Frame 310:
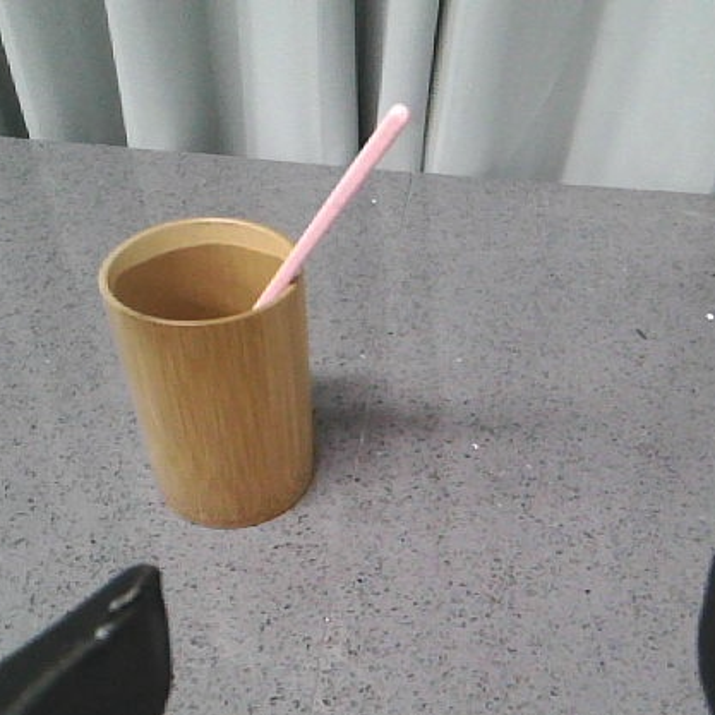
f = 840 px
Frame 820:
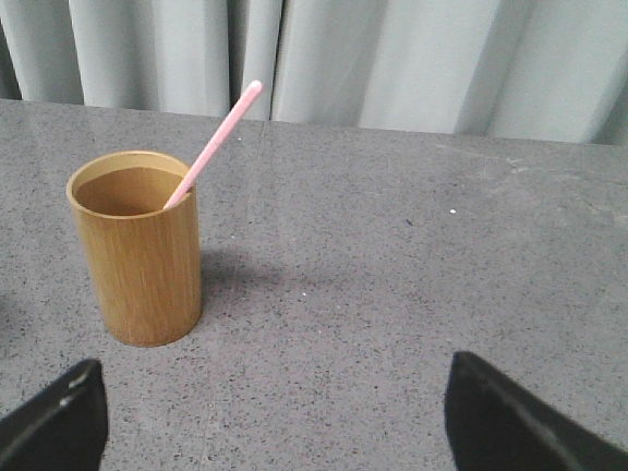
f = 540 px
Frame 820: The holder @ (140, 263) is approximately 7.6 cm in width.
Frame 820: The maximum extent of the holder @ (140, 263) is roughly 14.7 cm.
